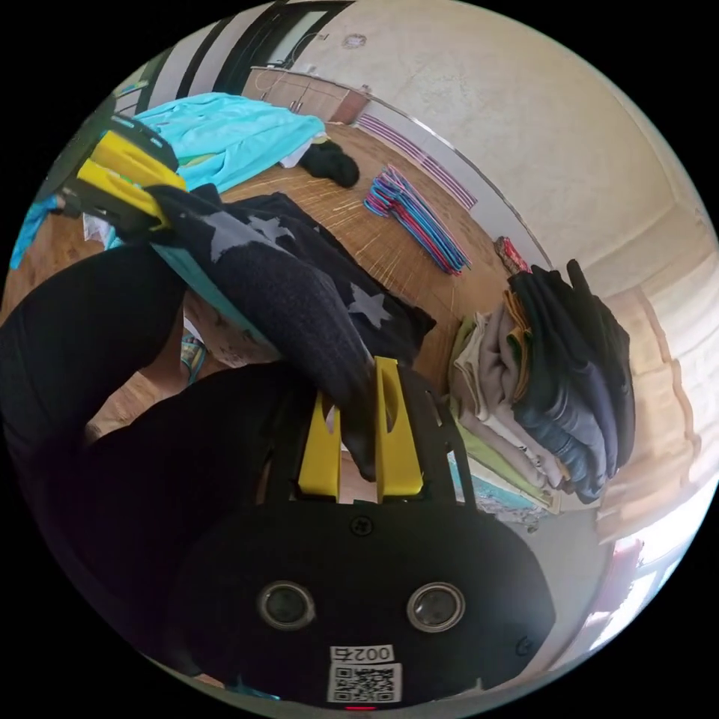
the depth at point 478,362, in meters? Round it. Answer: 0.37
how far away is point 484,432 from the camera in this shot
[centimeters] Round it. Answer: 33
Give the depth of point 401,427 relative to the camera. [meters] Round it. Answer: 0.08
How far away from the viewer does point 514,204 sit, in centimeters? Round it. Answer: 128
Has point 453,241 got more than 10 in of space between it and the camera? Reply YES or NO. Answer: YES
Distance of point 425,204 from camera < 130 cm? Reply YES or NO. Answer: YES
